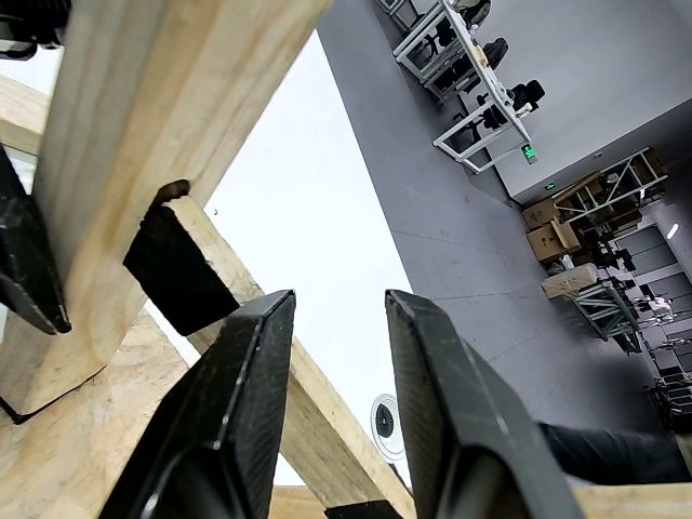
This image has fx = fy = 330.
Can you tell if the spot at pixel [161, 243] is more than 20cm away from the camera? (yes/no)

No.

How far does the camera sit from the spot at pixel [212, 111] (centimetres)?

Around 7.5cm.

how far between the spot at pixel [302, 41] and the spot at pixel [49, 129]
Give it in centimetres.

Around 6.1cm.

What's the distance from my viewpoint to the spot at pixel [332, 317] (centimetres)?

Around 29.0cm.

